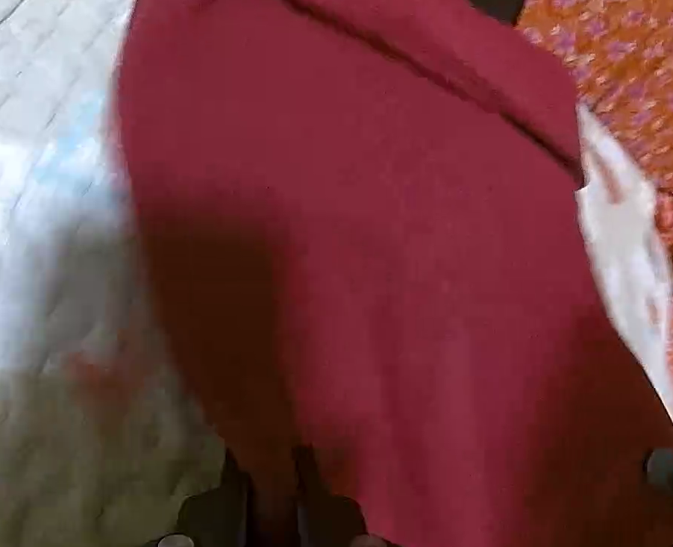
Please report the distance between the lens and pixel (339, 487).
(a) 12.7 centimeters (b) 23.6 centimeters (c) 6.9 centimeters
(a)

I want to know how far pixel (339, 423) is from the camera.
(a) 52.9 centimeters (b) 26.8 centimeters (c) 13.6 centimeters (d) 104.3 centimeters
(c)

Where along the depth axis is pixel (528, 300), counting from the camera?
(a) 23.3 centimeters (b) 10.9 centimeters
(a)

